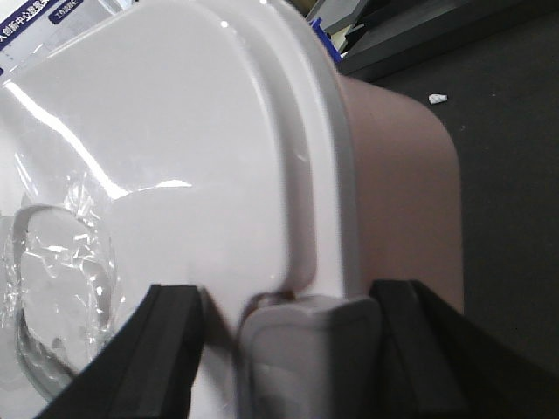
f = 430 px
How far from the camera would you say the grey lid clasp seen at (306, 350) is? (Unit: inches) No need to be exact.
3
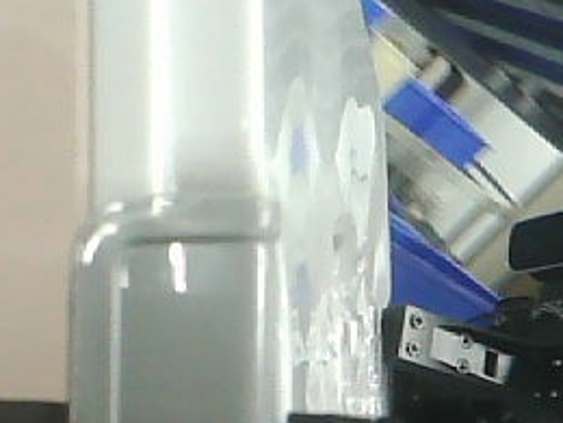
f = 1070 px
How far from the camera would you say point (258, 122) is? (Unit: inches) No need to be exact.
4
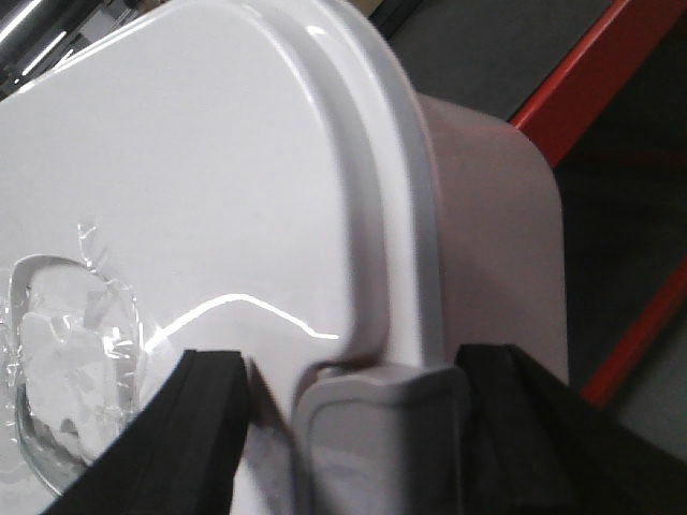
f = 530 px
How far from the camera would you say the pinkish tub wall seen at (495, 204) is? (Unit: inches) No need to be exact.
5
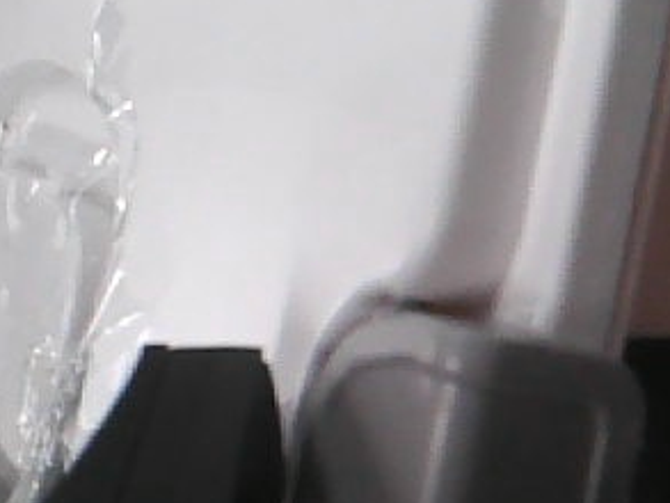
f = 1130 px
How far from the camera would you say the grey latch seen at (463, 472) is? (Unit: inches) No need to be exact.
3
